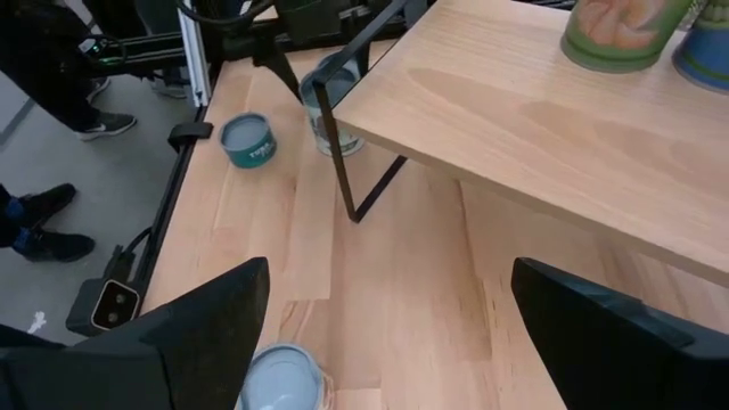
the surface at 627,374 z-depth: 0.07 meters
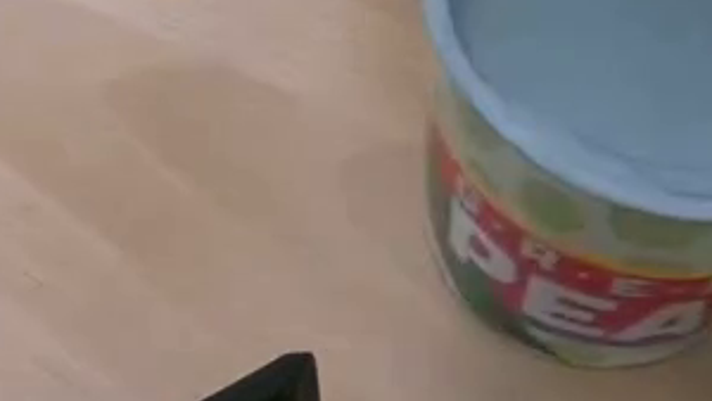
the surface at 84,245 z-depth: 0.14 meters
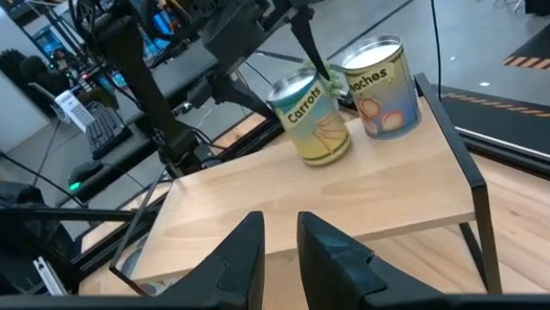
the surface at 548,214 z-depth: 0.41 meters
